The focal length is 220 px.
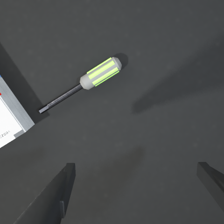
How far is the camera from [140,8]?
198 millimetres

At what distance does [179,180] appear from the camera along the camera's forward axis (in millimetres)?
235

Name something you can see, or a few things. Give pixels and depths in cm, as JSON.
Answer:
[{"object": "screwdriver", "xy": [88, 80], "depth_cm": 19.6}]

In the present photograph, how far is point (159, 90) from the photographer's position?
0.214 m

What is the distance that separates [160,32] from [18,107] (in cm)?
14.7

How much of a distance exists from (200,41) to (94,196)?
0.186 metres

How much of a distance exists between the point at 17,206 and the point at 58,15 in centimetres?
20.1

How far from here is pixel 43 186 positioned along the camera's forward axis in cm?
23.2

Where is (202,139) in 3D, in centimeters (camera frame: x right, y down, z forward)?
(9.1, 2.7, 22.6)

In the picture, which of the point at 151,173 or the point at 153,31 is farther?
the point at 151,173

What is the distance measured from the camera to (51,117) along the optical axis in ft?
0.710

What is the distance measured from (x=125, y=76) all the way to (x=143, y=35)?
40 mm

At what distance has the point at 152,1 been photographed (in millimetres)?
197

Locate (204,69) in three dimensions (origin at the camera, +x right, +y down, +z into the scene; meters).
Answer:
(0.086, -0.040, 0.211)

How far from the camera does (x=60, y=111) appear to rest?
215mm

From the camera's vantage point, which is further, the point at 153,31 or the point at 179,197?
the point at 179,197

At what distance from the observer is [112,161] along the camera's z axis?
228 mm
